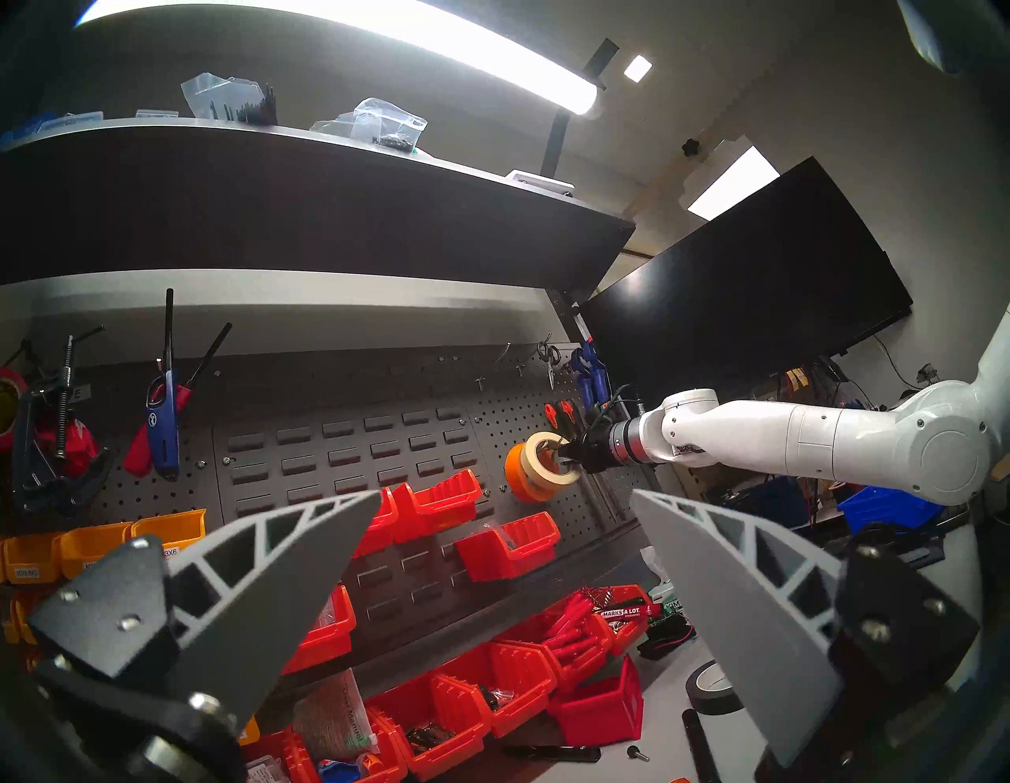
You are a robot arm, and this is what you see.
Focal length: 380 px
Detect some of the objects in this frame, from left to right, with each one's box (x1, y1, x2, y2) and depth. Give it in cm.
red screwdriver: [123, 322, 232, 478]; 40.4 cm
yellow plastic bin: [130, 509, 206, 558]; 44.7 cm
clear plastic bag: [180, 72, 264, 120]; 40.7 cm
red plastic bin: [282, 584, 356, 674]; 37.4 cm
clear plastic bag: [310, 98, 427, 153]; 54.6 cm
red plastic bin: [352, 488, 399, 558]; 46.6 cm
red plastic bin: [365, 672, 490, 781]; 42.2 cm
red plastic bin: [393, 468, 482, 543]; 52.4 cm
red plastic bin: [436, 642, 557, 737]; 48.3 cm
red plastic bin: [456, 511, 560, 581]; 57.9 cm
red plastic bin: [494, 596, 614, 693]; 61.2 cm
scissors: [537, 332, 561, 390]; 86.1 cm
red plastic bin: [548, 656, 643, 746]; 42.6 cm
blue pliers: [569, 341, 610, 413]; 95.4 cm
black monitor: [581, 157, 912, 407]; 67.8 cm
red plastic bin: [608, 584, 651, 656]; 54.1 cm

